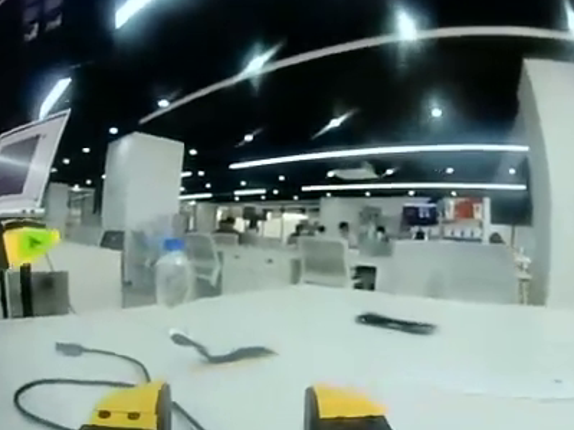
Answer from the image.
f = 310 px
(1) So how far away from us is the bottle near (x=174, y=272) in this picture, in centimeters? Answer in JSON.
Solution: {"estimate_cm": 42.8}
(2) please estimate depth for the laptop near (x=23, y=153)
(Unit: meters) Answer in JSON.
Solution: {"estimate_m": 0.589}
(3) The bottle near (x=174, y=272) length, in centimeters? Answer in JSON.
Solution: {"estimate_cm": 9.8}
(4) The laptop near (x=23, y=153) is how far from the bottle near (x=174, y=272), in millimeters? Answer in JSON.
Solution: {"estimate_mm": 551}
